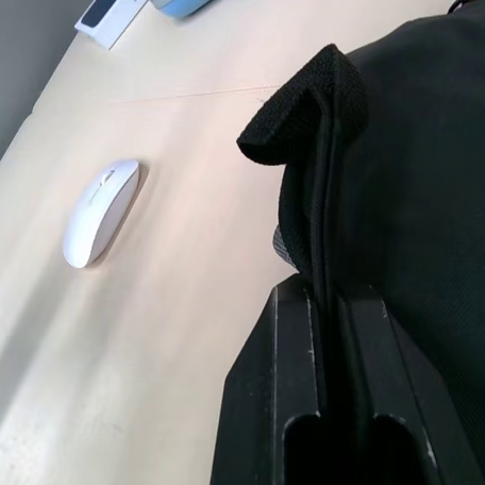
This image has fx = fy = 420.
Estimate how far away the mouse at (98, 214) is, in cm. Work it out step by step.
Real size ≈ 10.3 cm
Edge pixels: (73, 266), (126, 160)
Apparent size = √((126 − 73)² + (266 − 160)²) = 119 px
Depth = focal length × real size ÷ apparent size = 420 × 10.3 ÷ 119 = 36.4 cm
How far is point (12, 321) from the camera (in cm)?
38.9
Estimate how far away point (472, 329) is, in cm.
9.5
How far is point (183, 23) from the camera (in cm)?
43.9
